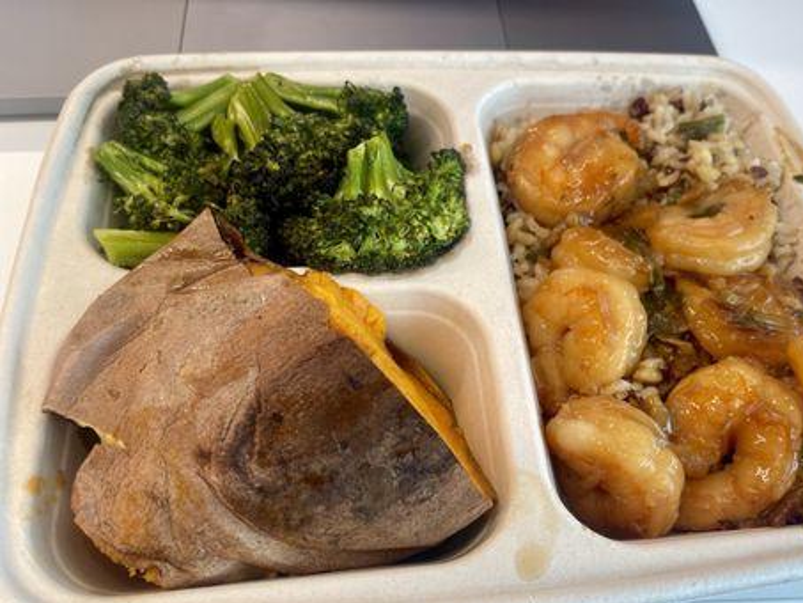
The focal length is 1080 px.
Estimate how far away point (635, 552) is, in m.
0.29
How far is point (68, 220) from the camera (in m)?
0.33
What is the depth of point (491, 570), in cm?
28.0
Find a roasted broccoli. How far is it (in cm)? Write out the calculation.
Pixel: (266, 158)
Edge pixels: (103, 144), (461, 180)
Size in the image = sqrt((461 - 103)**2 + (180 - 144)**2) = 360 px
Physical size ~ 11.5 cm
Distance = focal length * physical size / size in the image = 1080 * 11.5 / 360 = 34.5 cm
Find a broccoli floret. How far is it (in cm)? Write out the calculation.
Pixel: (383, 213)
Edge pixels: (284, 249), (463, 185)
Size in the image = sqrt((463 - 284)**2 + (249 - 185)**2) = 190 px
Physical size ~ 5.9 cm
Distance = focal length * physical size / size in the image = 1080 * 5.9 / 190 = 33.5 cm
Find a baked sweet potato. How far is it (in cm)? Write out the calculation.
Pixel: (254, 424)
Edge pixels: (62, 350), (484, 509)
Size in the image = sqrt((484 - 62)**2 + (509 - 350)**2) = 451 px
Physical size ~ 11.5 cm
Distance = focal length * physical size / size in the image = 1080 * 11.5 / 451 = 27.5 cm
